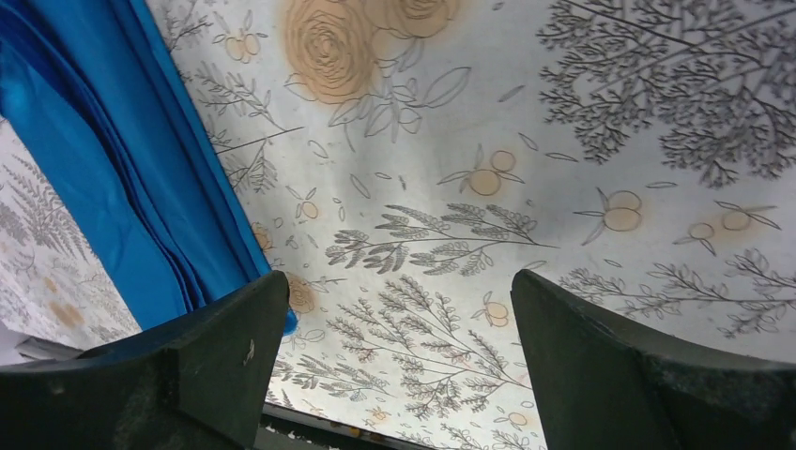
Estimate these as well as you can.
Operator: The blue cloth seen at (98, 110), left or right of the fingertips, and how much, in inches? Just the number. Positive means left.
Robot: 6.4
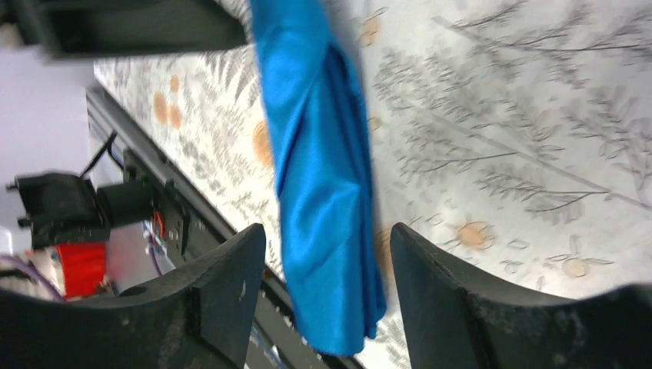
Operator: The blue cloth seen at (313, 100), left or right of the fingertips, and how much, in inches? Just the number. Positive means left.
Robot: 0.3
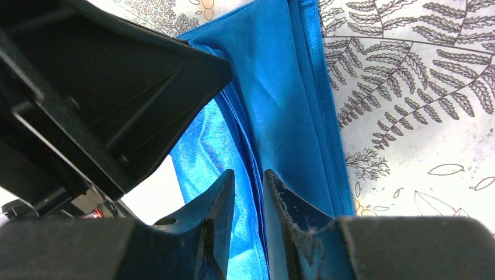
Operator: The blue cloth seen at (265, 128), left or right of the fingertips, and how much, in inches? Just the number. Count left as positive.
Robot: -0.4
